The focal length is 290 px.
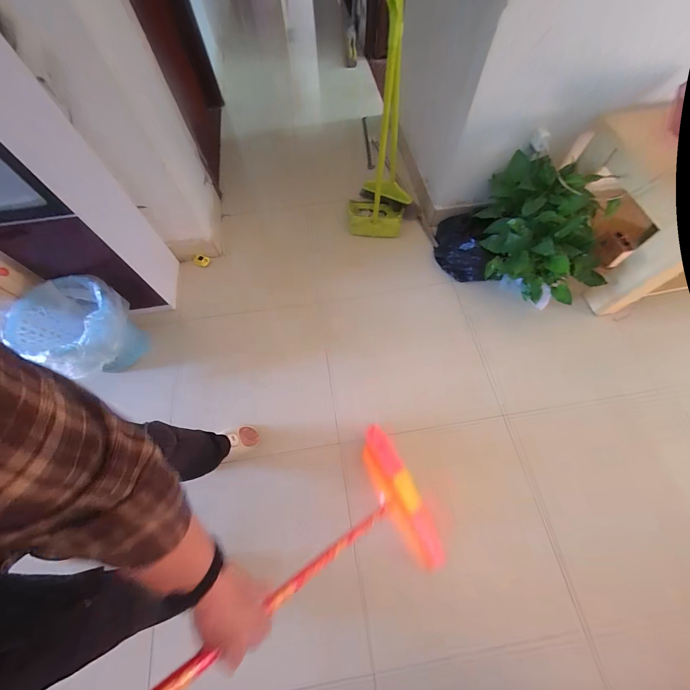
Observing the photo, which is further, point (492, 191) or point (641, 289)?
point (492, 191)

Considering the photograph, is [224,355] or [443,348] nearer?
[443,348]

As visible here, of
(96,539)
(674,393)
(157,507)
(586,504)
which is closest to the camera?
(96,539)

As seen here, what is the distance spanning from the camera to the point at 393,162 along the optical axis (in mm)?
1422

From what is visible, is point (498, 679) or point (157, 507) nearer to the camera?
point (157, 507)

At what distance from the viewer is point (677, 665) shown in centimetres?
78.7

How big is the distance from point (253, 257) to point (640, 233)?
5.400 ft

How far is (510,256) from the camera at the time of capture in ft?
3.589

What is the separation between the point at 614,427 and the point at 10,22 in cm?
206.1

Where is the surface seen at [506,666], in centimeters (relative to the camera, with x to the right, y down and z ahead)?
(43.1, 85.8, 78.0)

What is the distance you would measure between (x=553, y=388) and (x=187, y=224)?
1.775 metres

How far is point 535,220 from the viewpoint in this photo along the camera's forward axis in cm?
104.1

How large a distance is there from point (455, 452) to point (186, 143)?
1743mm

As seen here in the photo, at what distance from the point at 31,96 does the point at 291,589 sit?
3.957ft

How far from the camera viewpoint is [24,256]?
3.036ft

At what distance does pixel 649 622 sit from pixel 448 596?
21.29 inches

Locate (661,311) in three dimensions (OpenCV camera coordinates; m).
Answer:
(1.229, -0.132, 1.136)

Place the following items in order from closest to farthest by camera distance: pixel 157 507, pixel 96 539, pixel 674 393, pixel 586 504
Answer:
pixel 96 539 → pixel 157 507 → pixel 586 504 → pixel 674 393

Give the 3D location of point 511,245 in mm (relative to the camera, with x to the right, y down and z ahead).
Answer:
(621, -372, 1093)

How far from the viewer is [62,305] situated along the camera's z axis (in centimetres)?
103.1

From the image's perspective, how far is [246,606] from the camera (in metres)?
0.383

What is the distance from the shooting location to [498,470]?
1.033 meters

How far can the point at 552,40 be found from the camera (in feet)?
3.037
